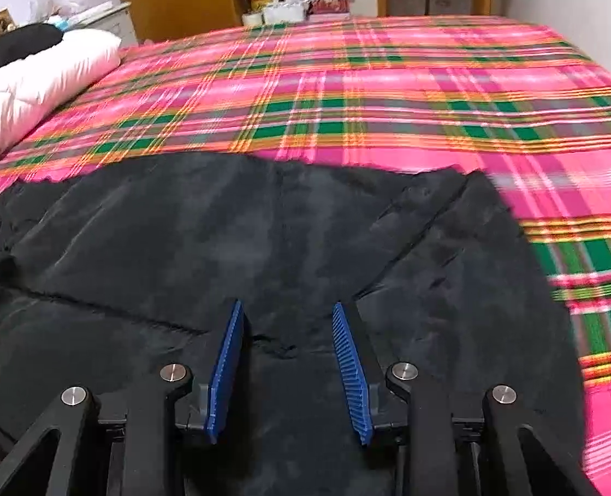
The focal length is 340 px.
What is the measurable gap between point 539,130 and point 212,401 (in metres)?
0.48

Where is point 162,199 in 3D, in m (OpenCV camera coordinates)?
(-0.075, -0.025, 0.165)

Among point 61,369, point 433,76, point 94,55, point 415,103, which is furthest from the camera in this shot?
point 94,55

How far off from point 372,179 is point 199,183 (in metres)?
0.10

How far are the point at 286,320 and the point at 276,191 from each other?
7.1 centimetres

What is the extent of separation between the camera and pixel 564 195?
0.28 meters

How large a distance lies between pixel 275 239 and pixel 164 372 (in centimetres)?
9.0

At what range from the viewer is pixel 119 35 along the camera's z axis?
1.18 m

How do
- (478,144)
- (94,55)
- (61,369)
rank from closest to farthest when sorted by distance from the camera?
(61,369) → (478,144) → (94,55)

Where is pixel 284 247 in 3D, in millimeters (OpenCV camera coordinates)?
(-10, 0, 152)

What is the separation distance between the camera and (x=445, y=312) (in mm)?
133

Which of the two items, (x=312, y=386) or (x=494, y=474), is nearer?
(x=494, y=474)

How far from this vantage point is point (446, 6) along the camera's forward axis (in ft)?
6.91

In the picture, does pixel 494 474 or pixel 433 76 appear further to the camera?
pixel 433 76

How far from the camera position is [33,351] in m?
0.11

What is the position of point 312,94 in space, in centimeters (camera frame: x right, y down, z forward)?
(1.3, -23.5, 47.6)

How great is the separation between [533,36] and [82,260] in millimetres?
946

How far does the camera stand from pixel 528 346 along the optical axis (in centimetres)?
11.6

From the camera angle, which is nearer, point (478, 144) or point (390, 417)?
point (390, 417)

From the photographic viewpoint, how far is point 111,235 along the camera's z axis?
0.15 metres

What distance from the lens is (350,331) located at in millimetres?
98

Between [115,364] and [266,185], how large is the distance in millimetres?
115

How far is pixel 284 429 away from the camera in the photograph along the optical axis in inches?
3.84
